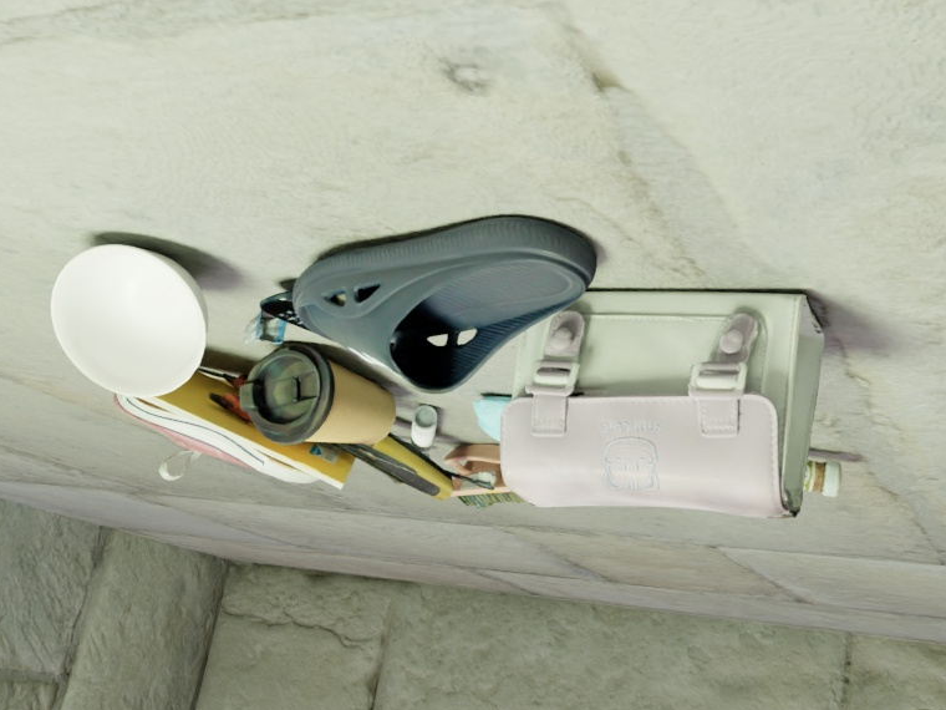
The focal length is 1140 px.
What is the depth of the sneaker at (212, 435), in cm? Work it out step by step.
Opposite edges: (113, 391), (308, 483)
Actual size parallel to the image plane ≈ 23.0 cm
Size in the image = √((308 - 113)² + (483 - 391)²) = 216 px
Distance from the camera = focal length × actual size / size in the image = 1140 × 23.0 / 216 = 121.4 cm
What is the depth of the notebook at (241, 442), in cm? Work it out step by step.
Opposite edges: (116, 398), (353, 465)
Actual size parallel to the image plane ≈ 24.0 cm
Size in the image = √((353 - 116)² + (465 - 398)²) = 246 px
Distance from the camera = focal length × actual size / size in the image = 1140 × 24.0 / 246 = 111.2 cm
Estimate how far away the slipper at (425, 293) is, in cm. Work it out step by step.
Opposite edges: (294, 314), (597, 251)
Actual size parallel to the image plane ≈ 20.9 cm
Size in the image = √((597 - 294)² + (314 - 251)²) = 309 px
Distance from the camera = focal length × actual size / size in the image = 1140 × 20.9 / 309 = 77.1 cm
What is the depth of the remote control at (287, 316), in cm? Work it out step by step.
Opposite edges: (257, 340), (372, 286)
Actual size parallel to the image plane ≈ 10.0 cm
Size in the image = √((372 - 257)² + (340 - 286)²) = 127 px
Distance from the camera = focal length × actual size / size in the image = 1140 × 10.0 / 127 = 89.8 cm
